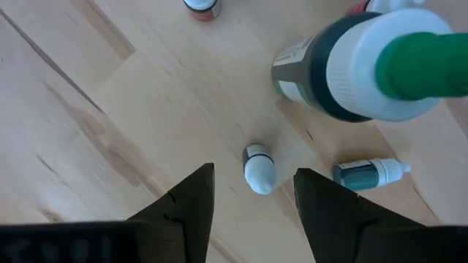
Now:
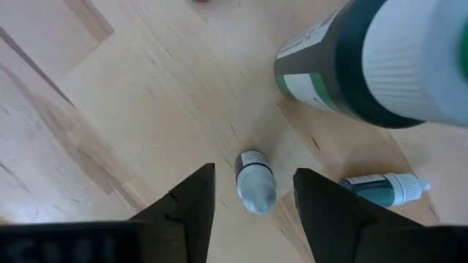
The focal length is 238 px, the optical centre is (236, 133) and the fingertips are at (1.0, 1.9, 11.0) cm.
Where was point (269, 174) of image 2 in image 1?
[270, 163]
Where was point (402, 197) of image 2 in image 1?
[385, 178]
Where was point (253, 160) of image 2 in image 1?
[257, 152]
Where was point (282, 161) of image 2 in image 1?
[282, 151]
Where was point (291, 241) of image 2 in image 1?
[293, 220]
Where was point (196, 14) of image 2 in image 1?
[201, 31]
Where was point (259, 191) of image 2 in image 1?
[263, 177]
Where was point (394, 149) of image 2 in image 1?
[379, 138]
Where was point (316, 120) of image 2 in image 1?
[309, 116]
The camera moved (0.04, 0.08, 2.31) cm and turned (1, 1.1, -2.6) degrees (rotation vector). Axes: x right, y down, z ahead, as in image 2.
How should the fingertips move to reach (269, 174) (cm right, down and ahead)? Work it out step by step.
In image 1: (270, 163)
Lens distortion: small
With the camera's turn undone = (270, 163) rotated by (-1, -1.1, 2.6) degrees = (264, 169)
Parallax in x = 264 - 269 = -5 px, too small to triangulate
Depth ≈ 10.8 cm
Right of the camera = (x - centre x) * depth / focal length = (269 - 236) * 10.8 / 238 = 1.5 cm
Down from the camera = (y - centre y) * depth / focal length = (174 - 133) * 10.8 / 238 = 1.9 cm
From the fingertips = (right, down, depth) - fingertips = (1.5, 1.9, 10.8) - (1.0, 1.9, 11.0) = (0.5, 0.0, -0.2) cm
Between the fingers? yes
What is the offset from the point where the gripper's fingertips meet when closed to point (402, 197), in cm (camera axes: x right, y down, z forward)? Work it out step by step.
In image 1: (385, 178)
Lens distortion: small
With the camera's turn undone = (385, 178) rotated by (-1, -1.1, 2.6) degrees = (377, 188)
Parallax in x = 377 - 402 = -25 px
Pixels from centre = 377 - 236 = 141 px
Depth = (focal length * move right - pixels from centre * move ahead) / parallax = (238 * 0.04 - 141 * 2.31) / (-25) = (9.52 - 325.71) / (-25) = -316.19 / (-25) = 12.6 cm
Right of the camera ≈ 9.0 cm
Down from the camera ≈ 3.4 cm
From the fingertips = (right, down, depth) - fingertips = (9.0, 3.4, 12.6) - (1.0, 1.9, 11.0) = (8.0, 1.5, 1.6) cm
Between the fingers? no
